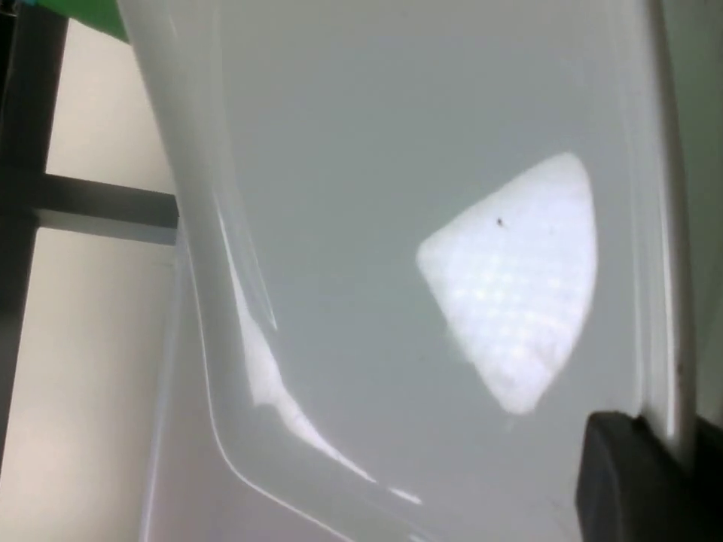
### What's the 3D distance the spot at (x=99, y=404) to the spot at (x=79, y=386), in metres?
0.054 m.

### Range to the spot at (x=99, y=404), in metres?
1.425 m.

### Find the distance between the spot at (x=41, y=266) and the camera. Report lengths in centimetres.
138.2 cm.

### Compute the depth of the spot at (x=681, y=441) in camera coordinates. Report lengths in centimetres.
9.4 cm.

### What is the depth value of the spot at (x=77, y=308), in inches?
55.2 in.

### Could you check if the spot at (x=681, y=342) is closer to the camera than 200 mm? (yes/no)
Yes.

